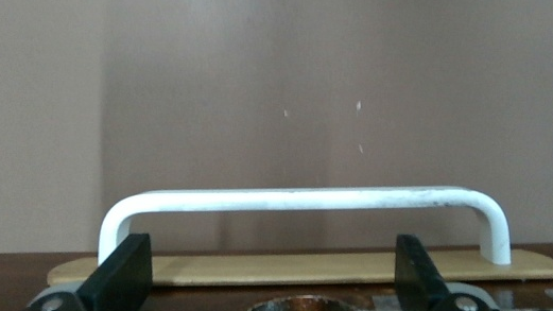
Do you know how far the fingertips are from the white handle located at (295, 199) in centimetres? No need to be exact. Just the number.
3
